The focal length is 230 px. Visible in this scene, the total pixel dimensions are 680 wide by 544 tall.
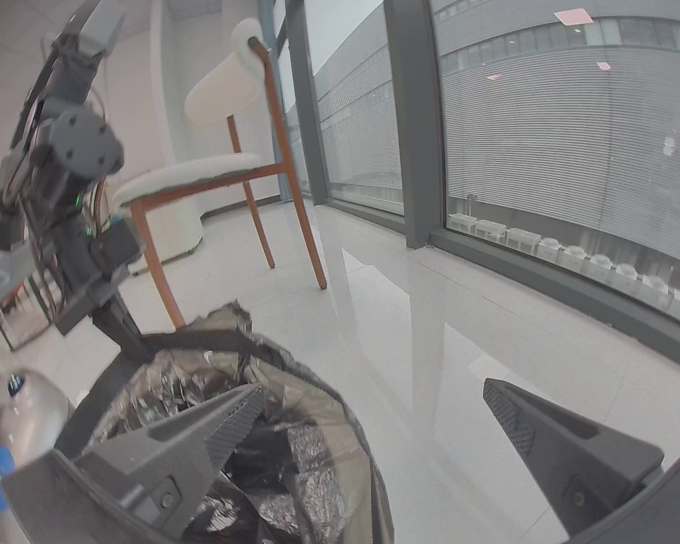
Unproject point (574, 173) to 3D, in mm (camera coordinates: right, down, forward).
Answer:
(567, -248, 367)

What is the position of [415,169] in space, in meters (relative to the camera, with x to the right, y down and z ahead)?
(0.264, -0.368, 0.757)

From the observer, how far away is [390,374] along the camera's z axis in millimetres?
417

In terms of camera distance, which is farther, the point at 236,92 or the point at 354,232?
the point at 354,232

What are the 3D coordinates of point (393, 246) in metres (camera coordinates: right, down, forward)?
(0.222, -0.108, 0.948)

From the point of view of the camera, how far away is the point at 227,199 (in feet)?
8.639

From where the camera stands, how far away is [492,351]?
392 millimetres

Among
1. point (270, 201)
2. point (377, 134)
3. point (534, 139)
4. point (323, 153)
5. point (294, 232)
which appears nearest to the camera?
point (534, 139)

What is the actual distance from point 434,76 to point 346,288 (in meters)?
0.820

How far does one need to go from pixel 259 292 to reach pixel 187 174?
19.13 inches

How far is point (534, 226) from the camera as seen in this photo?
52.4cm

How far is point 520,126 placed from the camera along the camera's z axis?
45.6 cm

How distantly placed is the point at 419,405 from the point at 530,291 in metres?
0.461

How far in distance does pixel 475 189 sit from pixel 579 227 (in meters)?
0.369

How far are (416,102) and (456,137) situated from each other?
0.187m

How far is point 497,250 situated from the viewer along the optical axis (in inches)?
25.30

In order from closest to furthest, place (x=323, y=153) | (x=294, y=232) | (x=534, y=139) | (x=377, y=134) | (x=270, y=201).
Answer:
(x=534, y=139), (x=377, y=134), (x=294, y=232), (x=323, y=153), (x=270, y=201)

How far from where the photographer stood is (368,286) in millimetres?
713

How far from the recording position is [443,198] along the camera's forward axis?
2.713 feet

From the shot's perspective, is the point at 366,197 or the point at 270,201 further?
the point at 270,201

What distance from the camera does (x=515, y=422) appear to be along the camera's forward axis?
0.057 metres

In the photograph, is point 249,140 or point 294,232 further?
point 249,140

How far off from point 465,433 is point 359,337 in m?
0.305
